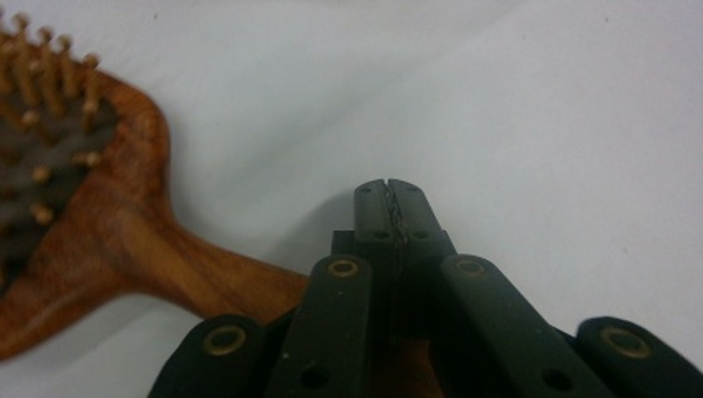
Q: Along the viewing direction, how far away is the hairbrush at column 106, row 224?
A: 3.2in
Q: Along the viewing direction, how far away is the spot at column 430, row 347?
A: 3.1in
Q: Along the viewing direction, how far away is the spot at column 101, row 88?
A: 3.6in
Q: Along the viewing direction, how far away is the spot at column 407, row 60?
A: 5.1in
Q: Along the viewing direction, how far away is the spot at column 458, row 244?
A: 4.4in
Q: Along the viewing direction, how far away is the spot at column 106, row 77?
A: 3.7in
Q: Who is nearer to the camera, the spot at column 458, row 40 or the spot at column 421, row 224?
A: the spot at column 421, row 224
